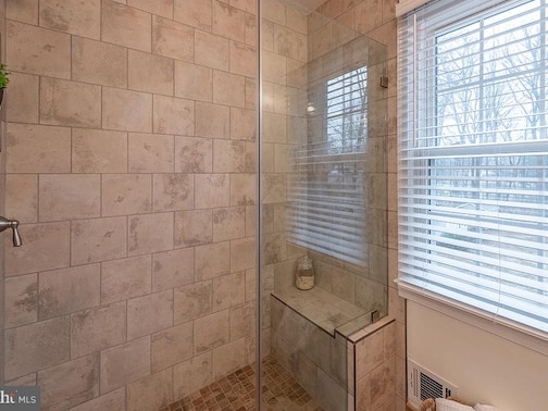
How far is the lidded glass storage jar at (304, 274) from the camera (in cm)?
124.0
